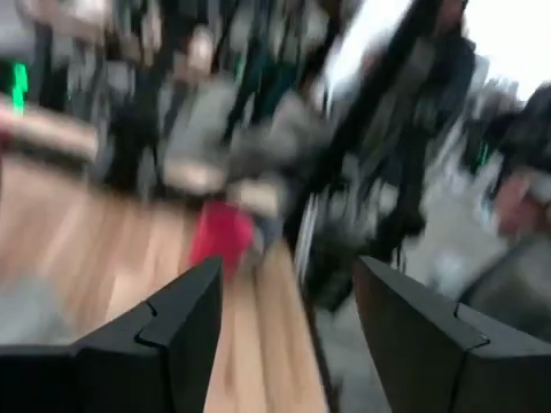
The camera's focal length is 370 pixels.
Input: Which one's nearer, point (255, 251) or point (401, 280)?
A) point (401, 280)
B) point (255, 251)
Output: A
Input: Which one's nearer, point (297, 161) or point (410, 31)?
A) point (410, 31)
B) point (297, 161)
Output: A
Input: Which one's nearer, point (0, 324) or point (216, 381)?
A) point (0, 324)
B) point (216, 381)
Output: A
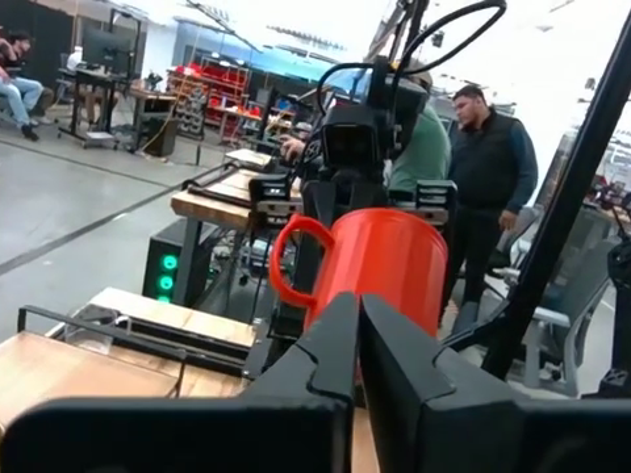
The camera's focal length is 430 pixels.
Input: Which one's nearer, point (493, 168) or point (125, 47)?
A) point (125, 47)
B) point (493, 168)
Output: B
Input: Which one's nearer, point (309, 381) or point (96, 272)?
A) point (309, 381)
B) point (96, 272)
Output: A
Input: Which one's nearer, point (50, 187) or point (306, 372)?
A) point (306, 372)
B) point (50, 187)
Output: A
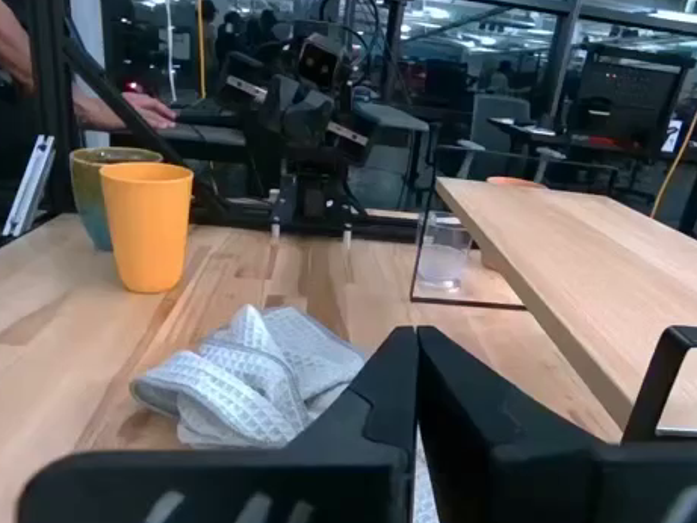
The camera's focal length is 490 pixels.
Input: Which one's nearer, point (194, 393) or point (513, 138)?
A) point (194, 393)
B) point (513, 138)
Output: A
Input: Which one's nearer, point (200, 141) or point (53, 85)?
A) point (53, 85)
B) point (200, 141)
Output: A
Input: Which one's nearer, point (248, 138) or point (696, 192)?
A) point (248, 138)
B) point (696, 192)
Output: A
